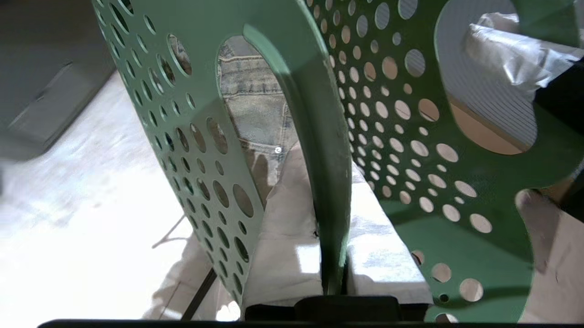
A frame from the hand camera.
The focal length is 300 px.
Q: Depth of the point at [22, 39] from the viewer? Round it.
A: 17 inches
Q: Please tell me the depth of the point at [13, 97] as seen from the camera. Round it.
A: 19 inches
Q: What distance separates the point at [35, 37] from the camera? Round it.
A: 17 inches
